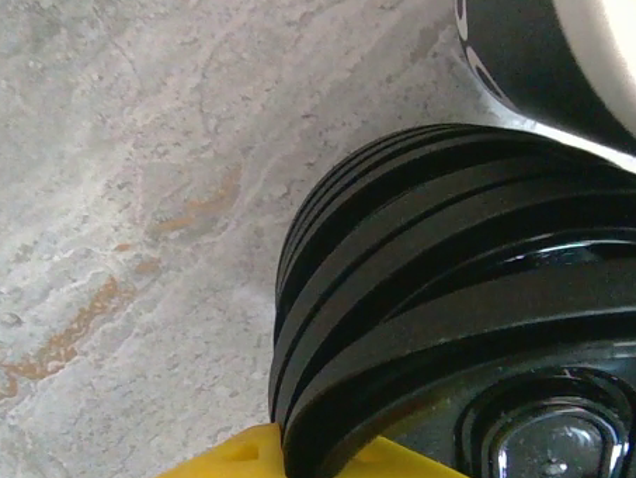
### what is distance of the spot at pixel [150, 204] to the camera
roughly 0.168 m

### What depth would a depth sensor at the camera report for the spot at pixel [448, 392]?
roughly 0.060 m

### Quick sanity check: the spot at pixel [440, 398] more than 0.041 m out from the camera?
yes

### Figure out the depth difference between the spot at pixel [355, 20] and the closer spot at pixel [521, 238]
roughly 0.079 m

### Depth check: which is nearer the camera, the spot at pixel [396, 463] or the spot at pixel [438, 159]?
the spot at pixel [396, 463]

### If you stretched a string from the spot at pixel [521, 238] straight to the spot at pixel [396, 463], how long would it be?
roughly 0.035 m

